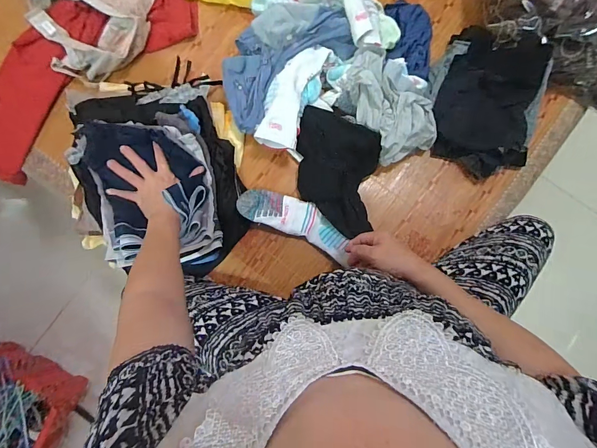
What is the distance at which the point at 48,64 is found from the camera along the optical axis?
0.701 metres

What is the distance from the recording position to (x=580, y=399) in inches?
9.42

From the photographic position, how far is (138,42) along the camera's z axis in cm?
70.2

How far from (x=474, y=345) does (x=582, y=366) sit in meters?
1.651

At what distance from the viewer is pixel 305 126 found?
655 millimetres

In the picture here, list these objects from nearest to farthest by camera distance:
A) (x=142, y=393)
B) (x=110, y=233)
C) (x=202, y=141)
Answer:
(x=142, y=393)
(x=110, y=233)
(x=202, y=141)

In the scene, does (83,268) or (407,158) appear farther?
(83,268)

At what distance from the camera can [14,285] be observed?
145.2cm

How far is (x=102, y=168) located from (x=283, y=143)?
1.101ft

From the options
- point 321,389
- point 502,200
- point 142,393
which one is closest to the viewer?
point 321,389

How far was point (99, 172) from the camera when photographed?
2.021ft

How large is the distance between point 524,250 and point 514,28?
1.327ft

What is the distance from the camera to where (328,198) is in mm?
661

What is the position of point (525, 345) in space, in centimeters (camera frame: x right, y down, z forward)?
(29.1, 15.6, 43.1)

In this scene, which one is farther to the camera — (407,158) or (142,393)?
(407,158)

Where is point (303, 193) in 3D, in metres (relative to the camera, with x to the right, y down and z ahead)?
(0.010, -0.061, 0.678)

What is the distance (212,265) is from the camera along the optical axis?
2.214 ft

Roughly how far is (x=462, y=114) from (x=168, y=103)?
58.0 cm

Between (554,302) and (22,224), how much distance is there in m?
2.386

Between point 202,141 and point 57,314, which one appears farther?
point 57,314

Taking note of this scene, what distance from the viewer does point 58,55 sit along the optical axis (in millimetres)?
702

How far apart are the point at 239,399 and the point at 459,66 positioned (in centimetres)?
69.5

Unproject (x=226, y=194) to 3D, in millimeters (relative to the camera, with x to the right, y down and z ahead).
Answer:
(-143, -59, 665)
